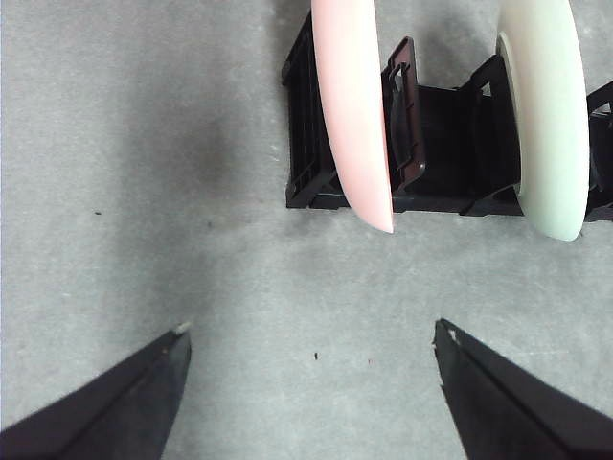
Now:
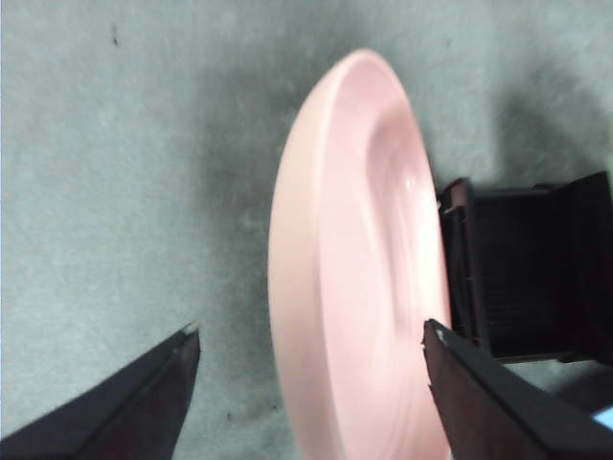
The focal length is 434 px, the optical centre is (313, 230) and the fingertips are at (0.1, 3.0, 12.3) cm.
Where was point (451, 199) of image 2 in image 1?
[396, 65]
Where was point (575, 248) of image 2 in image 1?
[474, 127]
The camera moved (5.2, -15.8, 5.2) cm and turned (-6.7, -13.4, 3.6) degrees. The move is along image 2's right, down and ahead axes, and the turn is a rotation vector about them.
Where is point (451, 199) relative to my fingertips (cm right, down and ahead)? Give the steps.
Match in image 1: (396, 65)
Lens distortion: small
Without the rotation = (396, 65) rotated by (6.7, 13.4, -3.6) degrees = (503, -21)
Disparity in y = -21 − 199 = -220 px
Pixels from centre = -21 − 230 = -251 px
Depth = (focal length × move down − pixels from centre × move ahead) ÷ disparity = (434 × (-15.8) − (-251) × 5.2) ÷ (-220) = (-6857.2 − (-1305.2)) ÷ (-220) = -5552 ÷ (-220) = 25.2 cm
Right of the camera = (x − centre x) × depth ÷ focal length = (451 − 313) × 25.2 ÷ 434 = 8.0 cm
Down from the camera = (y − centre y) × depth ÷ focal length = (199 − 230) × 25.2 ÷ 434 = -1.8 cm
From the fingertips = (right, down, depth) − fingertips = (8.0, -1.8, 25.2) − (0.1, 3.0, 12.3) = (7.9, -4.8, 12.9) cm
Would closing now pinch that exact spot? no
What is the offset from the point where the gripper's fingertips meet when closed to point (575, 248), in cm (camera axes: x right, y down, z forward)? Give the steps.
Match in image 1: (474, 127)
Lens distortion: small
Without the rotation = (474, 127) rotated by (6.7, 13.4, -3.6) degrees = (603, 39)
Disparity in y = 39 − 248 = -209 px
Pixels from centre = 39 − 230 = -191 px
Depth = (focal length × move down − pixels from centre × move ahead) ÷ disparity = (434 × (-15.8) − (-191) × 5.2) ÷ (-209) = (-6857.2 − (-993.2)) ÷ (-209) = -5864 ÷ (-209) = 28.1 cm
Right of the camera ≈ 16.8 cm
Down from the camera ≈ 1.2 cm
From the fingertips = (right, down, depth) − fingertips = (16.8, 1.2, 28.1) − (0.1, 3.0, 12.3) = (16.7, -1.8, 15.8) cm
Would closing now pinch that exact spot? no
